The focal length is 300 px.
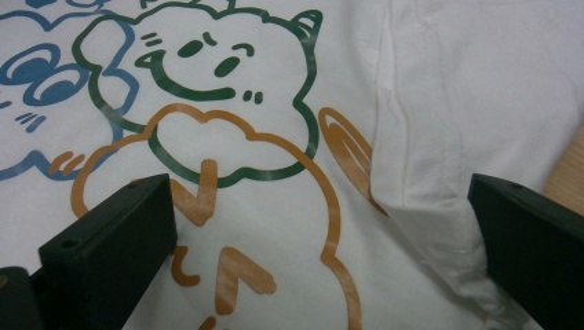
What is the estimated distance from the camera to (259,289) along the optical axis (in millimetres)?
90

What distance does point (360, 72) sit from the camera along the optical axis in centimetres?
12.9

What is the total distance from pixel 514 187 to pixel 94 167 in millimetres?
132

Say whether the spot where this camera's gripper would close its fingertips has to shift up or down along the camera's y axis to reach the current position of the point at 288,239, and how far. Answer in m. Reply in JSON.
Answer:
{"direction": "down", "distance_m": 0.018}

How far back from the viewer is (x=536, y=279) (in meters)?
0.064

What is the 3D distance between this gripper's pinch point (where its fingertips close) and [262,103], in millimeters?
38

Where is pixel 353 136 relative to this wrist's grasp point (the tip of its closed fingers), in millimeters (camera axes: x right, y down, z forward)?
(15, -17, 2)

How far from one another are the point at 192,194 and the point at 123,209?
3.8cm

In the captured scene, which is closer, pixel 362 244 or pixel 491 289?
pixel 491 289

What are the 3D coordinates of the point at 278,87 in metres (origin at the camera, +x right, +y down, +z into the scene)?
(-0.005, -0.032, 0.125)

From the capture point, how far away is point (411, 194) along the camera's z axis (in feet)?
0.314

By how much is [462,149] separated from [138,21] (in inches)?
6.07

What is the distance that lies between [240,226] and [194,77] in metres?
0.069

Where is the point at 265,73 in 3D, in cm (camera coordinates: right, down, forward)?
(-1.1, -3.9, 12.9)

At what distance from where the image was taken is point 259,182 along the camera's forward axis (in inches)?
4.16

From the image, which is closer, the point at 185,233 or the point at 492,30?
the point at 185,233

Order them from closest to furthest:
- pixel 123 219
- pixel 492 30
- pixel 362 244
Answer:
pixel 123 219
pixel 362 244
pixel 492 30

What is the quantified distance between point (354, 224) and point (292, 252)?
22 mm

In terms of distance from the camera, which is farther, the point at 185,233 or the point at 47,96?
the point at 47,96

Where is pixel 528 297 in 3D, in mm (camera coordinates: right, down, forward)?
(53, 30, 66)

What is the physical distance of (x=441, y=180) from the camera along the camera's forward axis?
0.090 meters

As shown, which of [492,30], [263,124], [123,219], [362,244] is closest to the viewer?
[123,219]

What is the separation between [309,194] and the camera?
0.104m

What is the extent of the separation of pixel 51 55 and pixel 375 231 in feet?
0.515

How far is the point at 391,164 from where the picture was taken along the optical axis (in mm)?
107

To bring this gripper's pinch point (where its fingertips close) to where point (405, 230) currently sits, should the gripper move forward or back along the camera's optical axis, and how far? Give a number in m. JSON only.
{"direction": "back", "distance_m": 0.025}

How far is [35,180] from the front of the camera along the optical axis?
106mm
